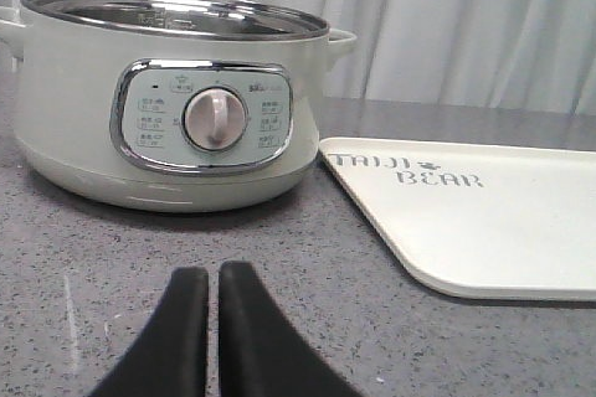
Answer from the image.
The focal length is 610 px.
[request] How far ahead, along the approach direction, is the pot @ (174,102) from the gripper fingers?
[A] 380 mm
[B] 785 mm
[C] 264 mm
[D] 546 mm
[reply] [C]
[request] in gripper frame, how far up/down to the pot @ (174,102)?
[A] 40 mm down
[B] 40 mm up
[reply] [A]
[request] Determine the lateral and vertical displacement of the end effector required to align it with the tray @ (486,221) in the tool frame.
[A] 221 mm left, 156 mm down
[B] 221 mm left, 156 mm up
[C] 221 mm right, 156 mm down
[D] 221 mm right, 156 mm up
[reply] [C]
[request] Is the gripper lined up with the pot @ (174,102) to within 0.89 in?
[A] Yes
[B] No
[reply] [B]
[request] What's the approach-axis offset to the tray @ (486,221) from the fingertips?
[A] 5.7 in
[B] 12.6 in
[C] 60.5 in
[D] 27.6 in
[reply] [B]
